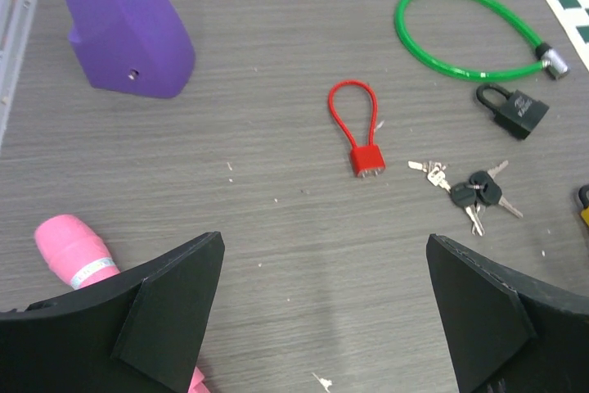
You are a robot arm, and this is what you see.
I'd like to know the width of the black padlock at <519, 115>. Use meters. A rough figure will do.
I'd say 0.05m.
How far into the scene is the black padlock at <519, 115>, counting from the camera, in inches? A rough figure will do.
It's about 17in away.
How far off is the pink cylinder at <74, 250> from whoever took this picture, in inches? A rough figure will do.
I'd say 12in.
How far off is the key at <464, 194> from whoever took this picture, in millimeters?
It's roughly 404mm from the lens.
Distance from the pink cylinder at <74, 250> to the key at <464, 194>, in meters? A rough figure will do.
0.40m or so.
